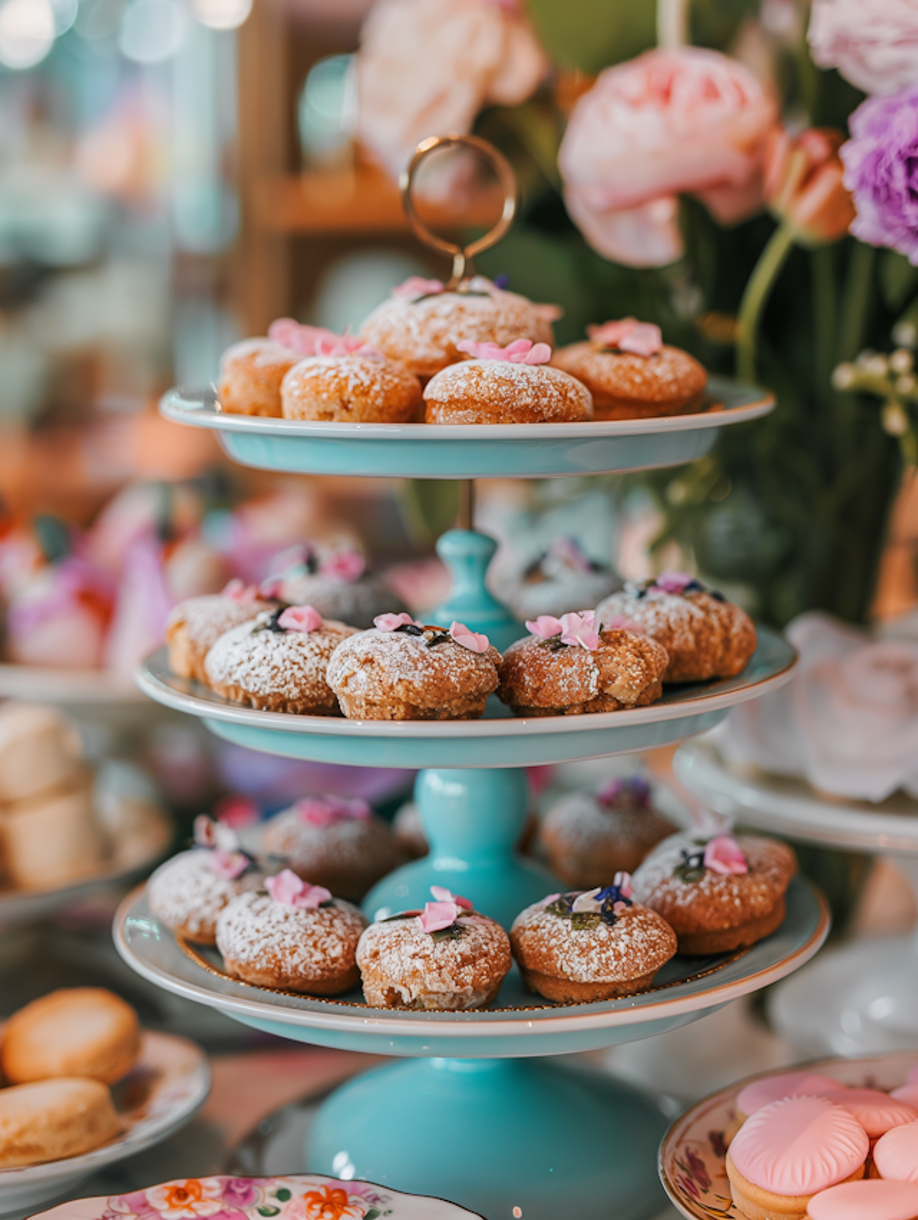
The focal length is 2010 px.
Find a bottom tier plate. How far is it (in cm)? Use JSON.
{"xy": [476, 1026], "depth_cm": 66.7}
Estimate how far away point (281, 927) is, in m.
0.707
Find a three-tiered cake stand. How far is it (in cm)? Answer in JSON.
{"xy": [476, 817], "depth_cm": 77.7}
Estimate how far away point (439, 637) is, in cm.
68.7
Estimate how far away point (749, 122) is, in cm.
80.4
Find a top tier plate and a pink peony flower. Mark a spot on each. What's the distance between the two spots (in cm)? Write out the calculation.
Top tier plate: pixel (471, 442), depth ≈ 67.3 cm
Pink peony flower: pixel (664, 151), depth ≈ 80.2 cm
Gap across the image ≈ 14.9 cm
Depth gap = 80.2 - 67.3 = 12.9 cm
Total distance = √(gap across the image² + depth gap²) = √(14.9² + 12.9²) = 19.7 cm
